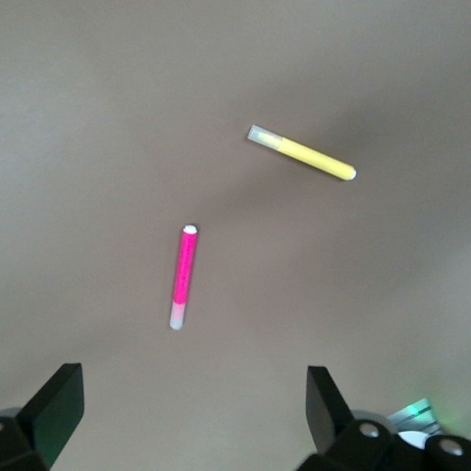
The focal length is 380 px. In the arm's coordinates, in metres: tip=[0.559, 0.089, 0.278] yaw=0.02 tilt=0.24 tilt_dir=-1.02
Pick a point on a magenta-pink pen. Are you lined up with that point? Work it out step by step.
Magenta-pink pen: pixel (189, 233)
Going straight down, the gripper lands at: (181, 212)
Error right in the image ≈ 0.009 m
Error up in the image ≈ -0.023 m
Image right, in the arm's axes = (cos(yaw), sin(yaw)) = (cos(0.02), sin(0.02)) = (1.000, 0.020)
Image up, in the arm's axes = (-sin(yaw), cos(yaw)) = (-0.020, 1.000)
Move = error right × image right + error up × image up = 0.009 × (1.000, 0.020) + (-0.023) × (-0.020, 1.000) = (0.009, -0.023) m
Goal = tip + move = (0.559, 0.089) + (0.009, -0.023) = (0.568, 0.066) m
Distance to move = √(0.009² + (-0.023)²) = 0.025 m
Lined up (within 0.02 m)? 0.025 ≥ 0.02, so no
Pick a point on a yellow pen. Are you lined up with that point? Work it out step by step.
Yellow pen: pixel (286, 146)
Going straight down, the gripper lands at: (181, 212)
Error right in the image ≈ 0.114 m
Error up in the image ≈ 0.072 m
Image right, in the arm's axes = (cos(yaw), sin(yaw)) = (cos(0.02), sin(0.02)) = (1.000, 0.020)
Image up, in the arm's axes = (-sin(yaw), cos(yaw)) = (-0.020, 1.000)
Move = error right × image right + error up × image up = 0.114 × (1.000, 0.020) + 0.072 × (-0.020, 1.000) = (0.113, 0.074) m
Goal = tip + move = (0.559, 0.089) + (0.113, 0.074) = (0.672, 0.163) m
Distance to move = √(0.113² + 0.074²) = 0.135 m
Lined up (within 0.02 m)? 0.135 ≥ 0.02, so no
